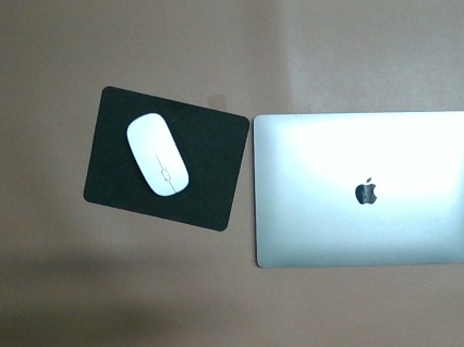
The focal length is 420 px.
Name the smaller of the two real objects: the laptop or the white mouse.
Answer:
the white mouse
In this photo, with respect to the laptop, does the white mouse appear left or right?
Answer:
left
